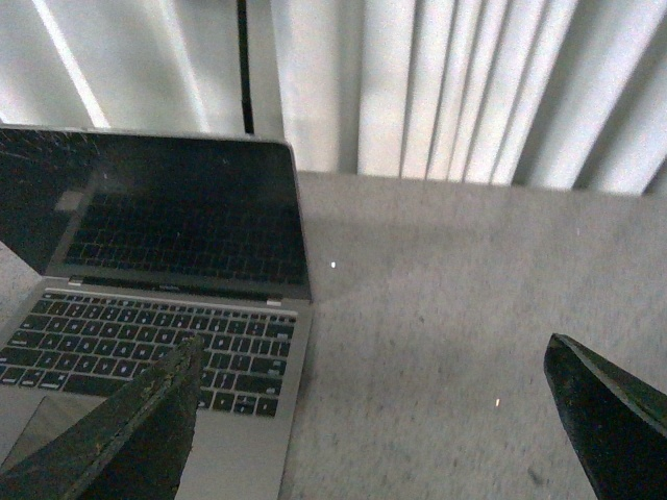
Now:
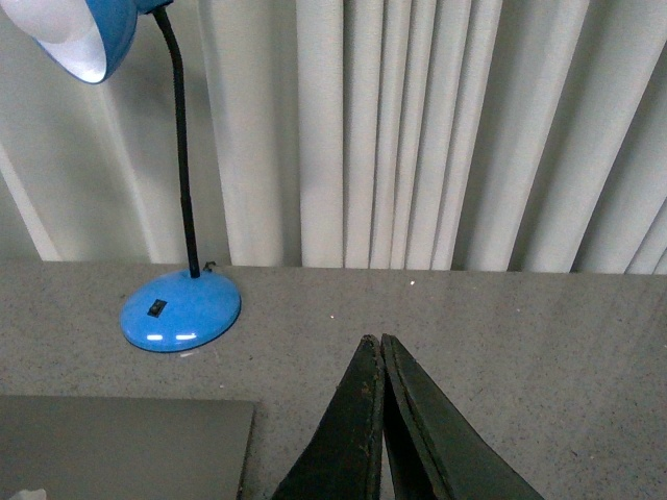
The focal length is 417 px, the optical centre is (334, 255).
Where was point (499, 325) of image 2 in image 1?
[556, 245]
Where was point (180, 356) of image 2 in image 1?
hidden
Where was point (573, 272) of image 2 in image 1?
[645, 195]
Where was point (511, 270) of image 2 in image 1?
[576, 189]
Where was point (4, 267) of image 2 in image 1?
hidden
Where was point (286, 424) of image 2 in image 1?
[341, 324]
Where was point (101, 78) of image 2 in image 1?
out of view
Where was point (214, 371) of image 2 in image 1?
hidden
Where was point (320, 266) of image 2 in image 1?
[376, 174]
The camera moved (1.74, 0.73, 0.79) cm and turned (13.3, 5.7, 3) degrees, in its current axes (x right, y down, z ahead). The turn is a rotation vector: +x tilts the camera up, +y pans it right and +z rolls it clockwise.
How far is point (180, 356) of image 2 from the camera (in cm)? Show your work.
Same point in image 1: hidden, so can't triangulate
Depth: about 44.9 cm
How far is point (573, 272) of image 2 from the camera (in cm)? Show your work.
Same point in image 1: (645, 195)
Lens distortion: small
Without the rotation = (645, 195) rotated by (-13.3, -5.7, -3) degrees = (581, 279)
Shift in x = 581 - 573 = 8 px, too small to triangulate
Depth: about 61.8 cm
